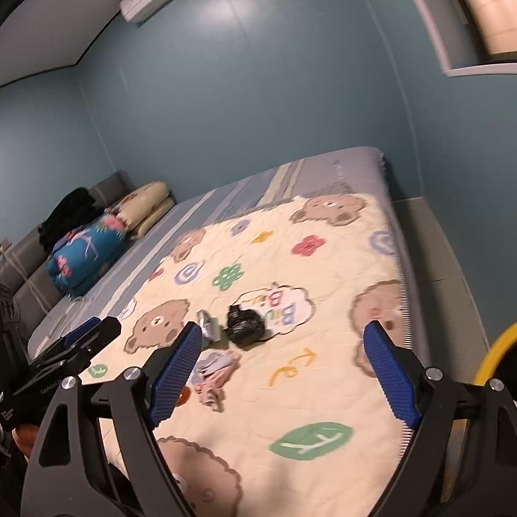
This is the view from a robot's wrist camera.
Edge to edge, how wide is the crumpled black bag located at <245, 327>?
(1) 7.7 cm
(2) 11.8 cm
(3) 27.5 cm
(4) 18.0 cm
1

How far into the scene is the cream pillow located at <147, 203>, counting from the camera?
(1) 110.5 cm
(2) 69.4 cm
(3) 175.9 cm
3

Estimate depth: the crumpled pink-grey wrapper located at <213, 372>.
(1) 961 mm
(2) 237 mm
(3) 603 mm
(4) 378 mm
4

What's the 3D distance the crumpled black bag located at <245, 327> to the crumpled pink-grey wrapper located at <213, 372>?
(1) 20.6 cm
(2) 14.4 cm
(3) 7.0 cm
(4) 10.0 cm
4

